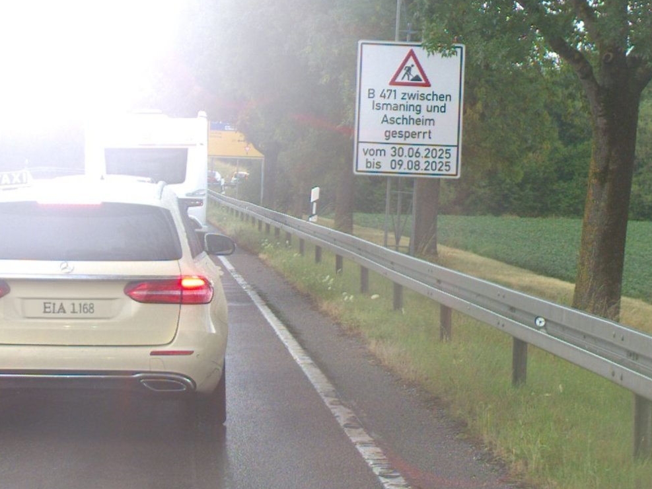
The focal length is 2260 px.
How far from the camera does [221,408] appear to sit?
1266 cm

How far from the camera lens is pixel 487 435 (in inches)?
506

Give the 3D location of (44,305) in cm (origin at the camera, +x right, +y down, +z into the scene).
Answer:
(-155, 34, 1242)

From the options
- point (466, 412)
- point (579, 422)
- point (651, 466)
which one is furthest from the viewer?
point (466, 412)

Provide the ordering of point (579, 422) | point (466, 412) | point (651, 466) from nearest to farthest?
point (651, 466) < point (579, 422) < point (466, 412)

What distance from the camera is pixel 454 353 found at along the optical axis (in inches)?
699

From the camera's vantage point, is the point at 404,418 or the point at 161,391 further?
the point at 404,418

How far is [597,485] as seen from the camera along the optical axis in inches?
417

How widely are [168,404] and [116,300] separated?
0.64m

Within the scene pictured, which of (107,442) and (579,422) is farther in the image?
(579,422)

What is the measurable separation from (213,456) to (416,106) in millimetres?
30298

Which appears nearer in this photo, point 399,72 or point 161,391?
point 161,391

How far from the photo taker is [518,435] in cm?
1285

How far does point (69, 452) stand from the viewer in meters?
12.3

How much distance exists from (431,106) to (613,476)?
104 ft

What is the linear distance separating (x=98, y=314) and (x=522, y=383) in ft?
13.1

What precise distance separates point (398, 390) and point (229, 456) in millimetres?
3895

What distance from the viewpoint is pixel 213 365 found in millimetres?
12426

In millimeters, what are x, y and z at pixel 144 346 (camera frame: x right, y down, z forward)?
(-999, 557, 12436)

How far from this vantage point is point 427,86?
42382 mm

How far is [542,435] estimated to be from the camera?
12415mm

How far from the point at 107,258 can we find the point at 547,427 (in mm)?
2745

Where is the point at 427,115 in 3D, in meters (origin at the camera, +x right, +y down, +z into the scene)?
(1.90, -2.38, 42.39)
